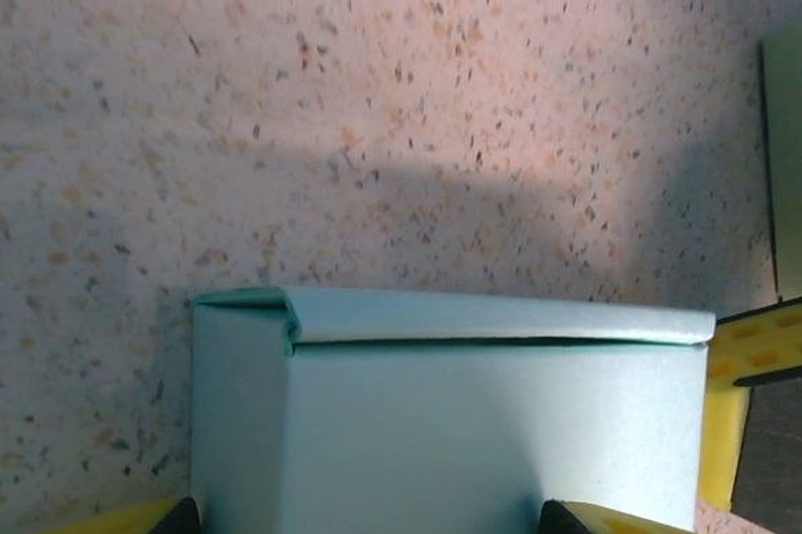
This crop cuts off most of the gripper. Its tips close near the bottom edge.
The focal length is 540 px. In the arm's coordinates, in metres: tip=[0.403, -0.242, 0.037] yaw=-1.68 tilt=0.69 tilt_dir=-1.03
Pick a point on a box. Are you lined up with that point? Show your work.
Box: at (385, 438)
Where the gripper would land if lowered straight down: (370, 527)
Gap right in the image ~ -0.008 m (as if seen from straight overhead; perspective puts the point's pixel right of the landing spot)
Gap up in the image ~ 0.021 m
Image right, in the arm's axes = (cos(yaw), sin(yaw)) = (cos(-1.68), sin(-1.68)) = (-0.109, -0.994)
Image up, in the arm's axes = (-sin(yaw), cos(yaw)) = (0.994, -0.109)
Move = gap right * image right + gap up * image up = -0.008 * (-0.109, -0.994) + 0.021 * (0.994, -0.109) = (0.022, 0.006) m
New position = tip + move = (0.403, -0.242) + (0.022, 0.006) = (0.425, -0.236) m
Length of the move = sqrt(0.022**2 + 0.006**2) = 0.023 m
Lined up (within 0.02 m)? 0.023 >= 0.02, so no
